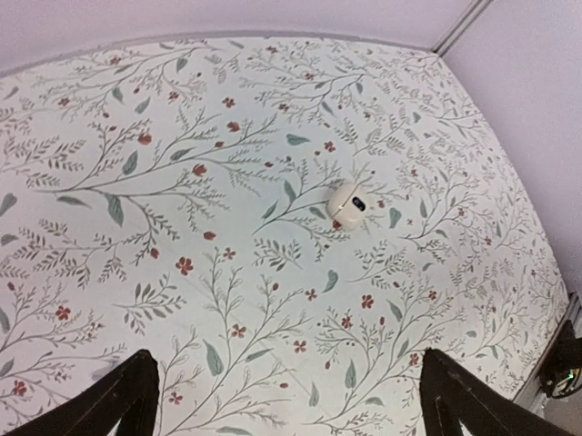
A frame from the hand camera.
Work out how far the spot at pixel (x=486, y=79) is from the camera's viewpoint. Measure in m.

~0.631m

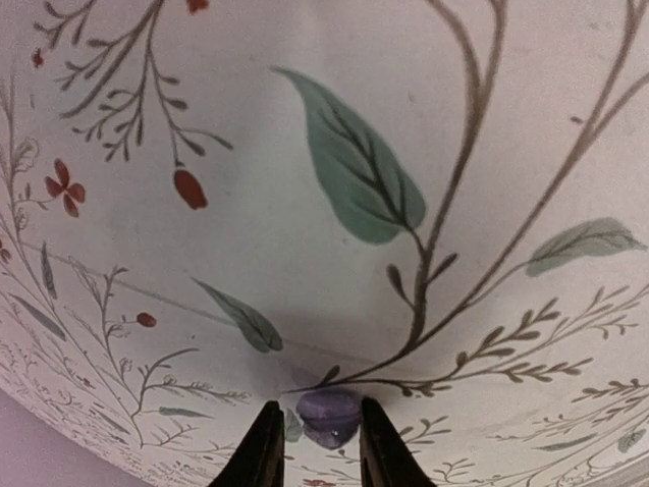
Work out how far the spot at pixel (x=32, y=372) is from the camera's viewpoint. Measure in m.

~0.172m

